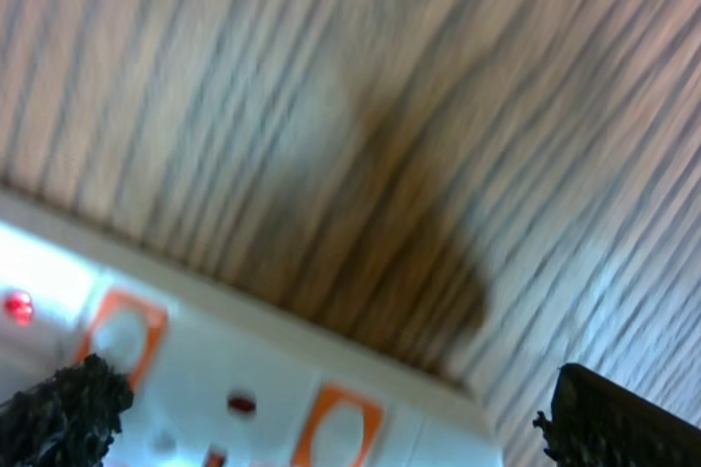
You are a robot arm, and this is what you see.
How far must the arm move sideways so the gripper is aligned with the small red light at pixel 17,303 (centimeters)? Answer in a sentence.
The side-to-side move that centers the gripper on the small red light at pixel 17,303 is 7 cm to the left.
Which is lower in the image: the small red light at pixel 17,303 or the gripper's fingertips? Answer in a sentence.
In the image, the gripper's fingertips appear lower than the small red light at pixel 17,303.
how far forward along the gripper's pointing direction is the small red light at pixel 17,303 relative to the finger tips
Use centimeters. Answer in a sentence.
Measured along the approach axis, the fingertips are short of the small red light at pixel 17,303 by 1 cm.
